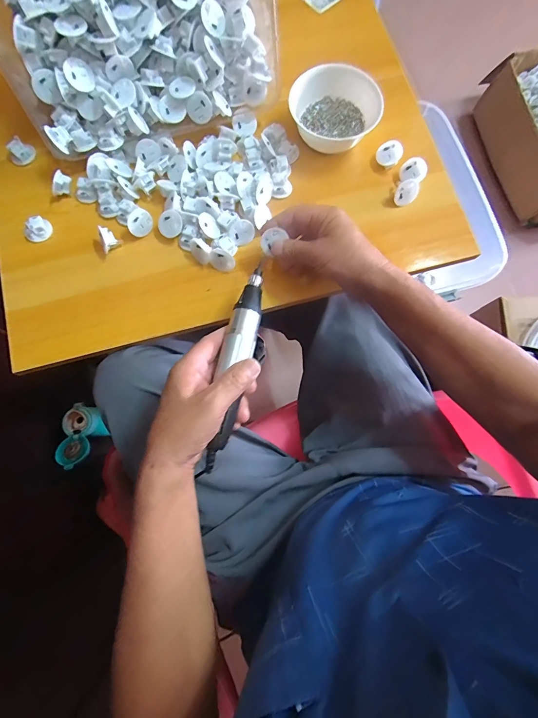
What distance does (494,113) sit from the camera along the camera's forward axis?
909mm

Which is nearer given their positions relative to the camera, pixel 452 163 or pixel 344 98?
pixel 344 98

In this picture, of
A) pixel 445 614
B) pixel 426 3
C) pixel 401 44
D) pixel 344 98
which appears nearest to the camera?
pixel 445 614

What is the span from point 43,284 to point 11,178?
0.15m

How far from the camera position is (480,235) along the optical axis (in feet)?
2.45

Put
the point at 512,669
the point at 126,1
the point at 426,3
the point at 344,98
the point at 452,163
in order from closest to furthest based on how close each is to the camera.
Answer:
the point at 512,669
the point at 126,1
the point at 344,98
the point at 452,163
the point at 426,3

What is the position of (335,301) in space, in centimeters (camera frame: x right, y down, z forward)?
(9.7, -8.4, 49.7)

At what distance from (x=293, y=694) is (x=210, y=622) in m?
0.13

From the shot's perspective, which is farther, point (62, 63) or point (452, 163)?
point (452, 163)

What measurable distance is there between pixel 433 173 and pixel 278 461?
0.45 m

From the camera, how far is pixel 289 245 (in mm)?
385

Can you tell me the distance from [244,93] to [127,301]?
30.4 cm

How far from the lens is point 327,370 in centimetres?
49.8

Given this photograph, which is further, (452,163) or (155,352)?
(452,163)

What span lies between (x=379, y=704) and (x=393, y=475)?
0.875 ft

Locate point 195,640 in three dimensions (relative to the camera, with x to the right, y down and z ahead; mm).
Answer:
(-65, 246, 300)

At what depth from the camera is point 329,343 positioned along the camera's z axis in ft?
1.64

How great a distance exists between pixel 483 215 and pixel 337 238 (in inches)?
21.77

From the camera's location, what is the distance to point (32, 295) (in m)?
0.42

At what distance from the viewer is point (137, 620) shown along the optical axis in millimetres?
274

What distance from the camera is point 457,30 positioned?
5.202 feet

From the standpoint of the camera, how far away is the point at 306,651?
239mm

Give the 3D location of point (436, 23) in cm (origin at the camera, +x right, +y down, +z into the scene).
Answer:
(78.3, -156.5, 159.8)
